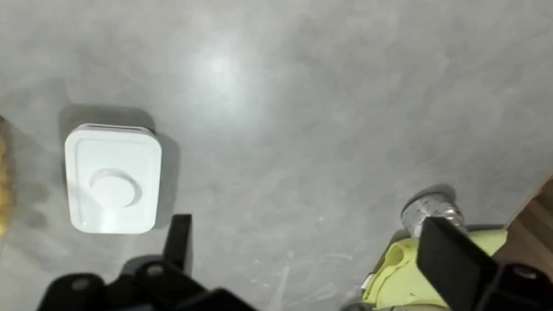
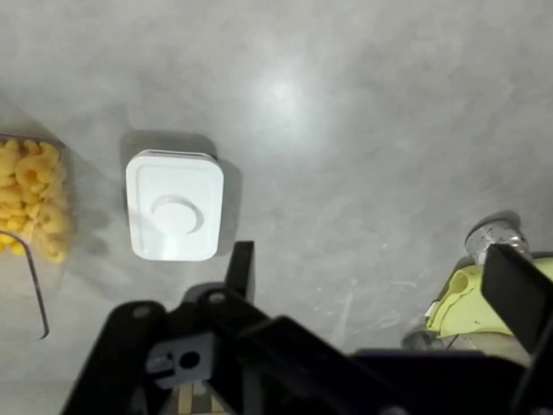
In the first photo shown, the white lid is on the left.
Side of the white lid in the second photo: left.
